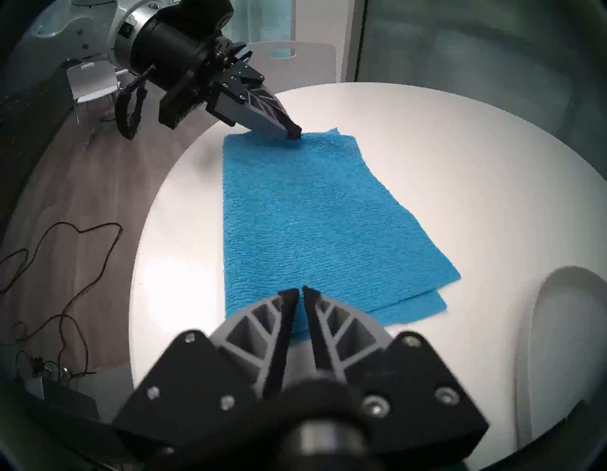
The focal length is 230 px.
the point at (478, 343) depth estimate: 4.5 inches
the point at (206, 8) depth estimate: 5.8 inches
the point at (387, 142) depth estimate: 11.5 inches
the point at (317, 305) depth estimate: 3.8 inches
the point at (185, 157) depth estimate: 9.7 inches
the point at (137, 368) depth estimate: 3.9 inches
